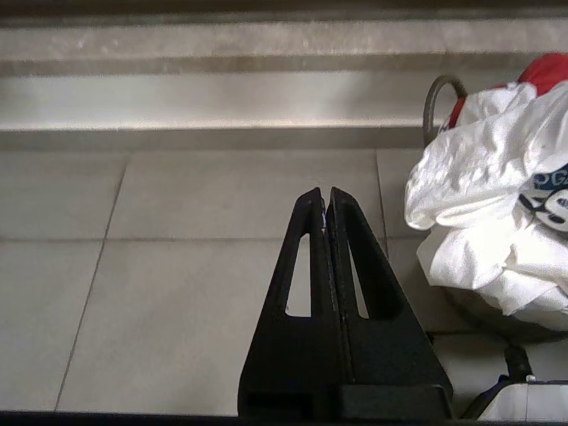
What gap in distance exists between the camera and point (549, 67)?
0.506 metres

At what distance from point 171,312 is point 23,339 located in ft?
0.932

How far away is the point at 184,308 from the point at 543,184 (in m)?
0.627

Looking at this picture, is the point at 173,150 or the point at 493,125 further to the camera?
the point at 173,150

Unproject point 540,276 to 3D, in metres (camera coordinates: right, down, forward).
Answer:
(0.267, 0.066, 0.397)

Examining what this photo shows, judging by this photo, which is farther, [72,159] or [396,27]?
[72,159]

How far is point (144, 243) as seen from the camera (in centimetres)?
83.5

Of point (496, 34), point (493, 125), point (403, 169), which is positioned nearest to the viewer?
point (493, 125)

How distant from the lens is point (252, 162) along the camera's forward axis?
0.927 metres

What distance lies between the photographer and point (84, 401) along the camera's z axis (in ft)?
2.215

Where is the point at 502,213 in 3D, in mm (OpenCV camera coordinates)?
(230, 1, 404)

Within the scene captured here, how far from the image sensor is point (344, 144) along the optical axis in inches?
36.24

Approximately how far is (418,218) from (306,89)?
454 mm

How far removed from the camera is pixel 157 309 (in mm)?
759

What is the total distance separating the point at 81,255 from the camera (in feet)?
2.714

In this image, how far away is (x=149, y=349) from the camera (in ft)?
2.354

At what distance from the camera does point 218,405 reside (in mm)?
663

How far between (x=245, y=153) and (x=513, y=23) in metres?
0.606

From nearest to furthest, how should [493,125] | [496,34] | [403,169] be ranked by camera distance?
[493,125], [496,34], [403,169]

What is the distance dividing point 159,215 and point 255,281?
272 mm

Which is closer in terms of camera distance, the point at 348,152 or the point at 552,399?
the point at 552,399

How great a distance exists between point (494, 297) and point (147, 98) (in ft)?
2.469

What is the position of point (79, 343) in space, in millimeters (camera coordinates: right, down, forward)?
(-385, 245, 729)
